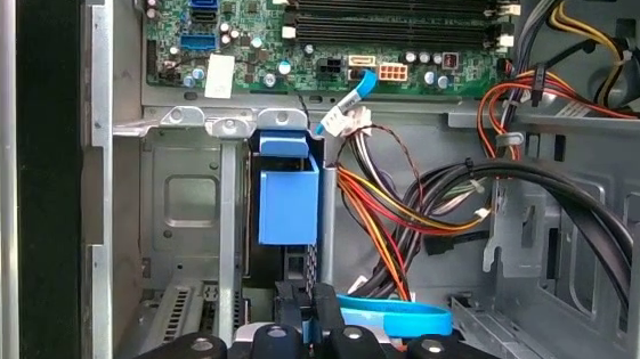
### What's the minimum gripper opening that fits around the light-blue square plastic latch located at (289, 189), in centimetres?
2.1 cm.

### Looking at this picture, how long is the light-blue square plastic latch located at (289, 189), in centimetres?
3.9 cm.

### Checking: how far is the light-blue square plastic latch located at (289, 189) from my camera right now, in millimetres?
158 mm.

